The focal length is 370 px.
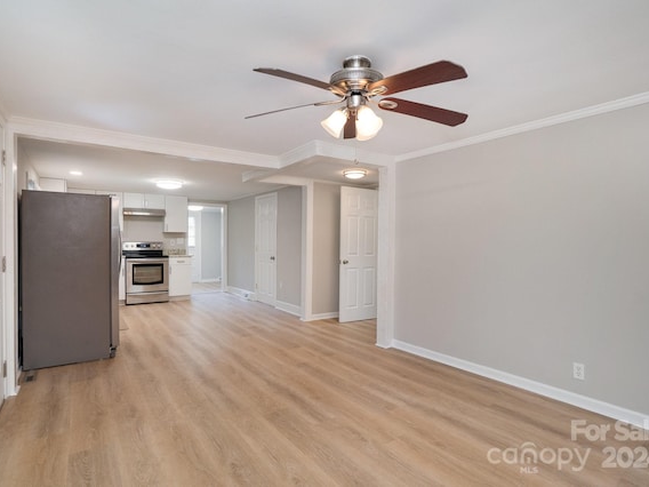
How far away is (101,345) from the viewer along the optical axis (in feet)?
12.6

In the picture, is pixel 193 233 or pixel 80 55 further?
pixel 193 233

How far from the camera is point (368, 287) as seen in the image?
590 centimetres

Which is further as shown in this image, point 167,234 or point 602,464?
point 167,234

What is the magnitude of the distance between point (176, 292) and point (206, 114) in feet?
17.5

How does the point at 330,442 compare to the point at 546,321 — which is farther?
the point at 546,321

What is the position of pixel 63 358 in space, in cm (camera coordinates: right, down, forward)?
(-263, 116, 368)

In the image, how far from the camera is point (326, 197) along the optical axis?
596 cm

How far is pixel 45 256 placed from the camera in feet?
11.8

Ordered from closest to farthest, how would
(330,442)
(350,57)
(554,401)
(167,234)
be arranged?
1. (350,57)
2. (330,442)
3. (554,401)
4. (167,234)

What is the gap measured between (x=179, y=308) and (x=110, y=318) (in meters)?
2.78

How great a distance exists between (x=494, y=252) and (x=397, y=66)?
81.9 inches

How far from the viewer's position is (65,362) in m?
3.69

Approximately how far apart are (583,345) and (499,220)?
47.5 inches

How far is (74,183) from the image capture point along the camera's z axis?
252 inches

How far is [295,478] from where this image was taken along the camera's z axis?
1.96 meters

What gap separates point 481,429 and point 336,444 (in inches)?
39.9

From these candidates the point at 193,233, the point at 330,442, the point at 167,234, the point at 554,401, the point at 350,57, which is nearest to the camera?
the point at 350,57

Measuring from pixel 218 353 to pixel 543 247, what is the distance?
133 inches

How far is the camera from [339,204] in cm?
602

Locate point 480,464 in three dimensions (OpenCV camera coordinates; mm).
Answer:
(895, 1268, 2097)

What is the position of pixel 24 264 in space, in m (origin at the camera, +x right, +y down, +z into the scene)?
(-2.88, 0.20, 3.49)

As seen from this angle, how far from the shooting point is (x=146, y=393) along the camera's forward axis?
3.02m
